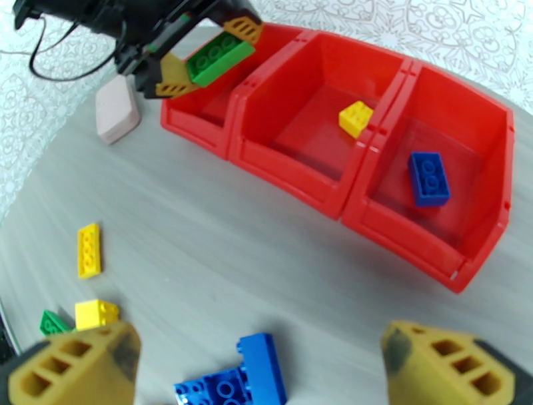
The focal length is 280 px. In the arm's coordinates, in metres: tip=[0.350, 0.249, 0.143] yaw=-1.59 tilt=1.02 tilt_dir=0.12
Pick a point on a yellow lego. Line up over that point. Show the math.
Yellow lego: at (356, 118)
Spot straight below the gripper: (304, 345)
Error right in the picture ≈ 0.073 m
Error up in the picture ≈ 0.206 m
Picture right, in the arm's axes = (cos(yaw), sin(yaw)) = (cos(-1.59), sin(-1.59)) = (-0.019, -1.000)
Picture up, in the arm's axes = (-sin(yaw), cos(yaw)) = (1.000, -0.019)
Move = error right × picture right + error up × picture up = 0.073 × (-0.019, -1.000) + 0.206 × (1.000, -0.019) = (0.205, -0.077) m
Target = tip + move = (0.350, 0.249) + (0.205, -0.077) = (0.555, 0.172) m
Length of the move = √(0.205² + (-0.077)²) = 0.219 m
Lined up to begin with (within 0.02 m)? 0.219 ≥ 0.02, so no
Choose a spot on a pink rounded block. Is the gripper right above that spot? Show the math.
Pink rounded block: at (116, 110)
Spot straight below the gripper: (304, 345)
Error right in the picture ≈ -0.253 m
Error up in the picture ≈ 0.309 m
Picture right, in the arm's axes = (cos(yaw), sin(yaw)) = (cos(-1.59), sin(-1.59)) = (-0.019, -1.000)
Picture up, in the arm's axes = (-sin(yaw), cos(yaw)) = (1.000, -0.019)
Move = error right × picture right + error up × picture up = -0.253 × (-0.019, -1.000) + 0.309 × (1.000, -0.019) = (0.314, 0.247) m
Target = tip + move = (0.350, 0.249) + (0.314, 0.247) = (0.664, 0.496) m
Length of the move = √(0.314² + 0.247²) = 0.400 m
Lined up (within 0.02 m)? 0.400 ≥ 0.02, so no
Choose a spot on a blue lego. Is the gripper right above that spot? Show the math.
Blue lego: at (429, 178)
Spot straight below the gripper: (304, 345)
Error right in the picture ≈ 0.127 m
Error up in the picture ≈ 0.125 m
Picture right, in the arm's axes = (cos(yaw), sin(yaw)) = (cos(-1.59), sin(-1.59)) = (-0.019, -1.000)
Picture up, in the arm's axes = (-sin(yaw), cos(yaw)) = (1.000, -0.019)
Move = error right × picture right + error up × picture up = 0.127 × (-0.019, -1.000) + 0.125 × (1.000, -0.019) = (0.123, -0.129) m
Target = tip + move = (0.350, 0.249) + (0.123, -0.129) = (0.473, 0.120) m
Length of the move = √(0.123² + (-0.129)²) = 0.178 m
Lined up (within 0.02 m)? 0.178 ≥ 0.02, so no
